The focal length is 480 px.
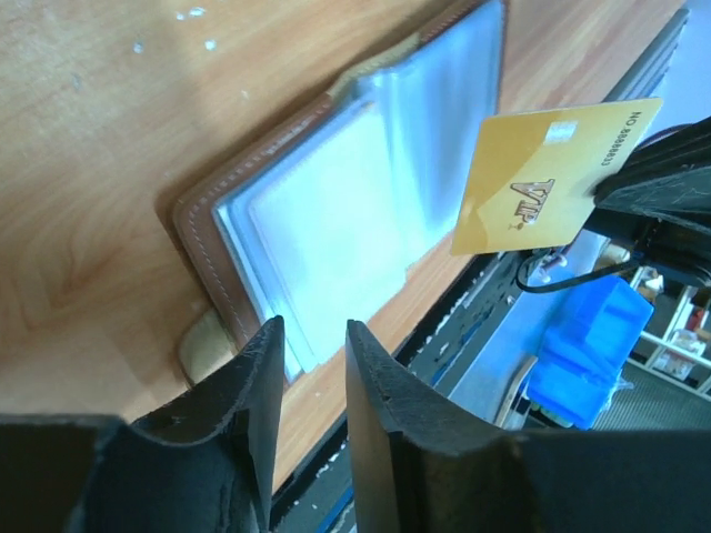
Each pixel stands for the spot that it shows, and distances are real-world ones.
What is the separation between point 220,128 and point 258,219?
0.083 feet

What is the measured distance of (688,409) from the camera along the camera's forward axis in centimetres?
422.5

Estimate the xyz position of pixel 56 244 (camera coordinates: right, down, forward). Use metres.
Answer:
(-0.063, -0.005, 0.096)

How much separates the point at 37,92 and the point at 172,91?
0.028 m

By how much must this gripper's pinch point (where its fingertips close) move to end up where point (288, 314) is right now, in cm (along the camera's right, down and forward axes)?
(-1.0, -0.3, 1.1)

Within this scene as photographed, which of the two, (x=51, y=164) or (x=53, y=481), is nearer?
(x=53, y=481)

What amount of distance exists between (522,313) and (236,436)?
527 millimetres

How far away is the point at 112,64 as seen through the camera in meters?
0.091

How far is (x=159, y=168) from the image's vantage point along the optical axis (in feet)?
0.358

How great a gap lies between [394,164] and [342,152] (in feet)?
0.097

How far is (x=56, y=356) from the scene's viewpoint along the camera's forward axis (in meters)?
0.107

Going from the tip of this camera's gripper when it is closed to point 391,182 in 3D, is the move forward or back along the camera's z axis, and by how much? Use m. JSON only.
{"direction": "forward", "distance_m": 0.023}

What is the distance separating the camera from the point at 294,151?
129mm

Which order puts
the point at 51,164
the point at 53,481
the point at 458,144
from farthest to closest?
1. the point at 458,144
2. the point at 51,164
3. the point at 53,481

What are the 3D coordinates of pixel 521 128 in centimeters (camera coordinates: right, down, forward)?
(5.0, -4.2, 15.1)

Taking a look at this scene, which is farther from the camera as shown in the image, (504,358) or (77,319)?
(504,358)

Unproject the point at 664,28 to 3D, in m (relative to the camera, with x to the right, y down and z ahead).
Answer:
(0.319, -0.247, 0.520)

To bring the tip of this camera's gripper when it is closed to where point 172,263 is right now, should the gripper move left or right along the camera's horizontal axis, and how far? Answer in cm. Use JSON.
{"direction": "left", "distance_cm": 3.5}

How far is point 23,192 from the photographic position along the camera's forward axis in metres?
0.087

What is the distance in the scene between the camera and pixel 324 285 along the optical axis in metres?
0.169

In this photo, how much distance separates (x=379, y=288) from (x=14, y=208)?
5.42 inches

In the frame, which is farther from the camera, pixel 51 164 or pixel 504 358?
pixel 504 358

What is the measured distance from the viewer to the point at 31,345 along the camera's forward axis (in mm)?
101

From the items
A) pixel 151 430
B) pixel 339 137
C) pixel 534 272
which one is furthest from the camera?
pixel 534 272

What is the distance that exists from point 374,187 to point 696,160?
4.20 inches

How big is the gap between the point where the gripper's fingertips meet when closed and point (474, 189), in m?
0.078

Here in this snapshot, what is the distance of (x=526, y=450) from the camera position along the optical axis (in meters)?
0.033
